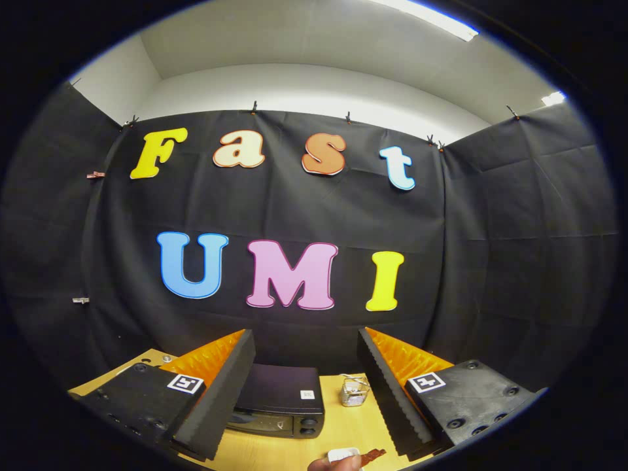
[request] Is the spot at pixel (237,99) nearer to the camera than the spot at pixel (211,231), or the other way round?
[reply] the spot at pixel (211,231)
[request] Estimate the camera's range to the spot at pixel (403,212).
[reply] 977 mm
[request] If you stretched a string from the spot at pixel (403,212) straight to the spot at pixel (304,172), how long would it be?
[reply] 521 mm
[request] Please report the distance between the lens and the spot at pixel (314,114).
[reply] 1019 mm
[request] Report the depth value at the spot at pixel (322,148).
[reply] 974 mm
